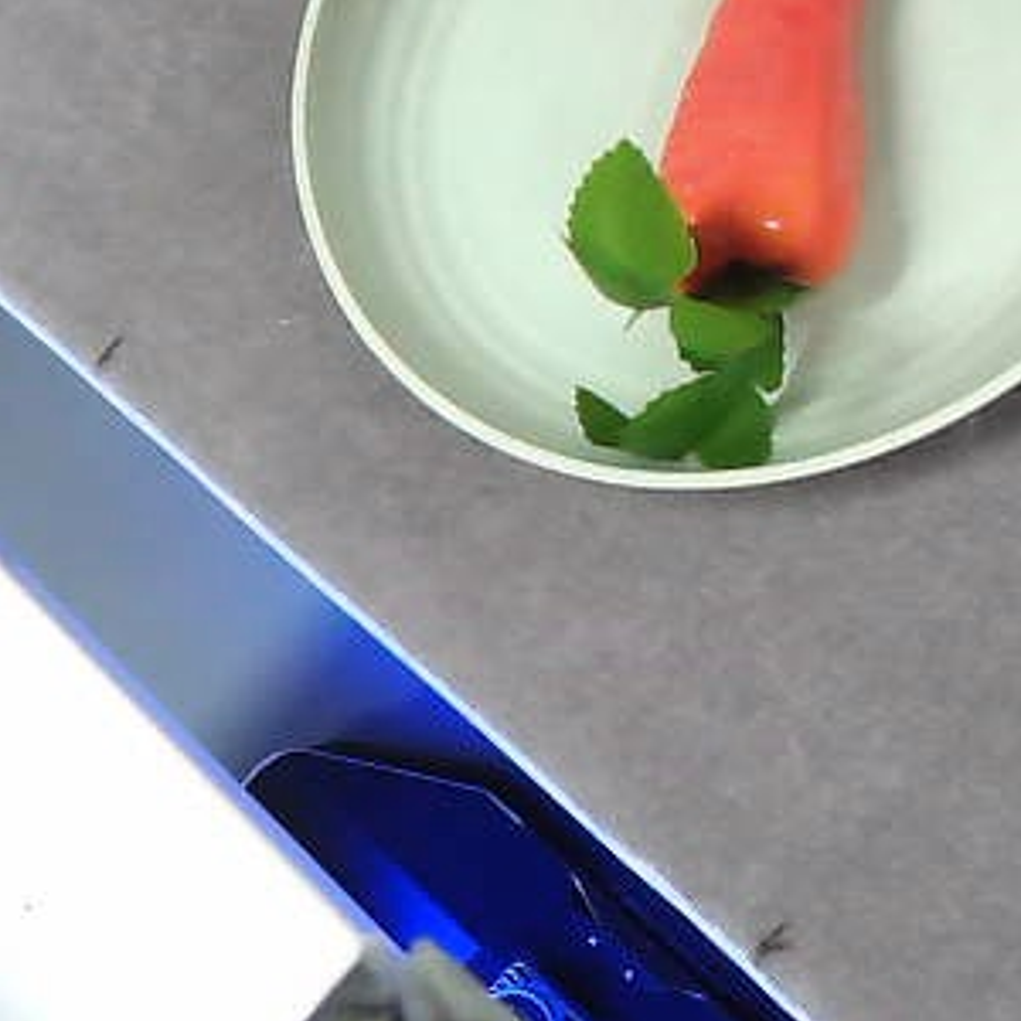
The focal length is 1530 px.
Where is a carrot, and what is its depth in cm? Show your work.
Position in the image: (764, 154)
Edges: (689, 83), (859, 89)
Size in the image = √((859 - 689)² + (89 - 83)²) = 170 px
Actual size ≈ 3.5 cm
Distance = focal length · actual size / size in the image = 1530 · 3.5 / 170 = 31.5 cm
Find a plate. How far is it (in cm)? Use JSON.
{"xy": [498, 28], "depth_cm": 37.2}
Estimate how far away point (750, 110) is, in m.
0.308
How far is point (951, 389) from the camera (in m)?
0.312
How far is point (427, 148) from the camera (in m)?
0.370
